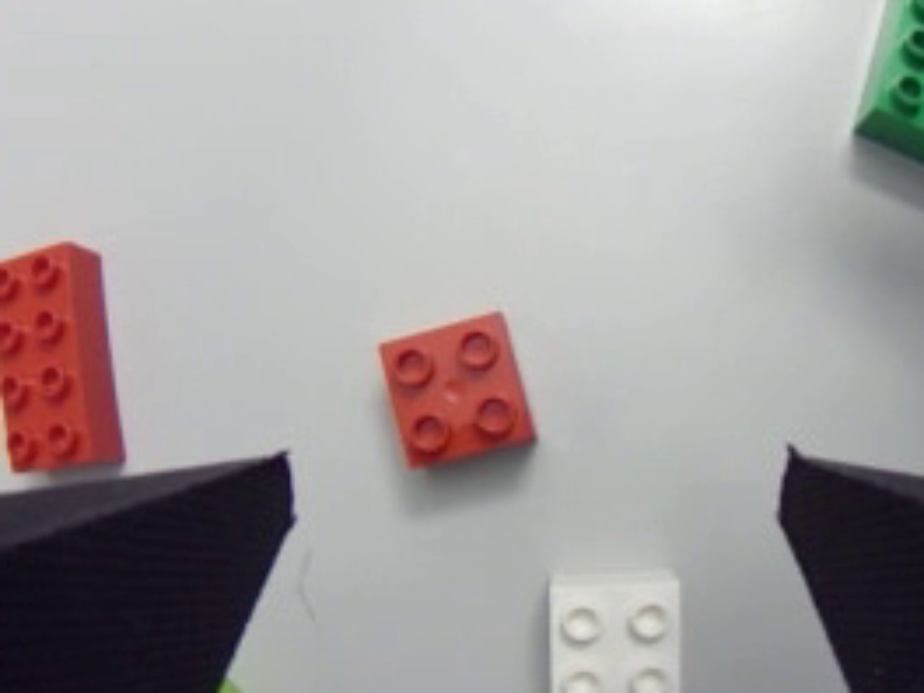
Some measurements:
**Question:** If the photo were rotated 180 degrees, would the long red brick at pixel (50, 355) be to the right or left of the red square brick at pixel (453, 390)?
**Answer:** right

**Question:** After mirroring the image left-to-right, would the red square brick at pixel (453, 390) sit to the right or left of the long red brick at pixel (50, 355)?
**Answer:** left

